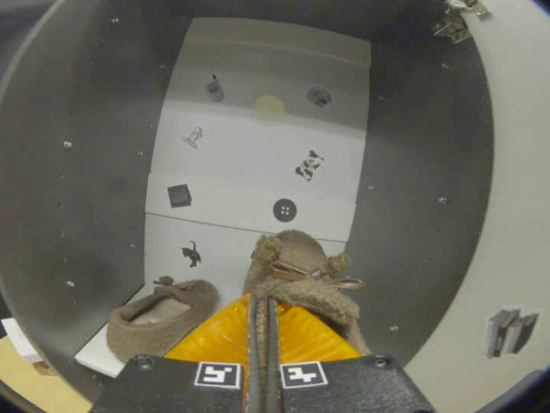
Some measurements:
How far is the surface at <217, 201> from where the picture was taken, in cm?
The surface at <217, 201> sits about 38.1cm away.
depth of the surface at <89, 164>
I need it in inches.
Roughly 8.3in.
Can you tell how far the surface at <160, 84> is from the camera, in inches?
It's roughly 12.5in from the lens.
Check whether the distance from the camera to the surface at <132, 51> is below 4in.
No.
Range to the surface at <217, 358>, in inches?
I'd estimate 3.1in.
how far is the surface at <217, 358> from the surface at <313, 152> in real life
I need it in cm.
My estimate is 35.4cm.
